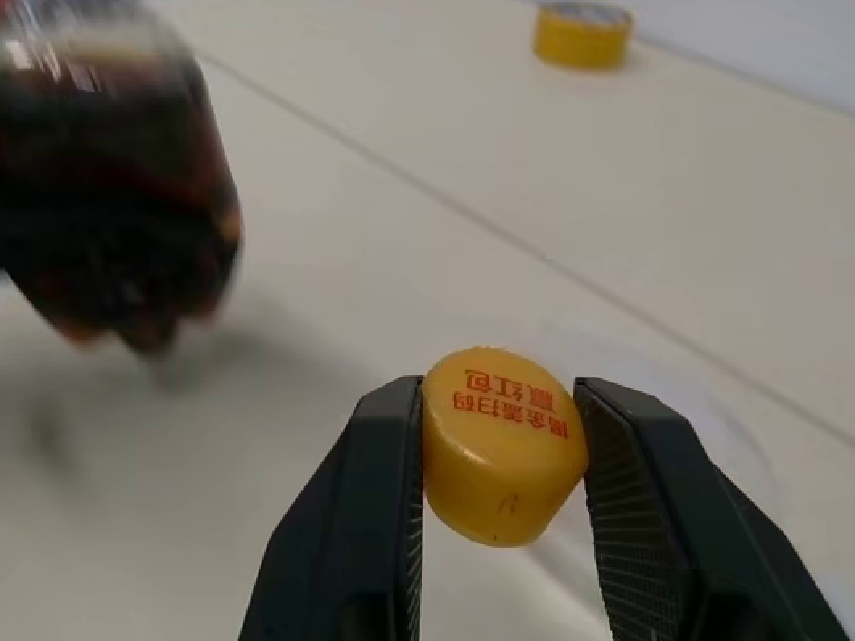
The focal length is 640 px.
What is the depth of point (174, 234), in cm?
20.6
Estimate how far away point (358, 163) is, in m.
0.410
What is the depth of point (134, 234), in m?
0.199
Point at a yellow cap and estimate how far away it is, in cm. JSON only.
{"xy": [504, 440], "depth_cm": 8.6}
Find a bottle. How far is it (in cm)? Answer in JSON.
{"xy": [86, 102], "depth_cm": 17.3}
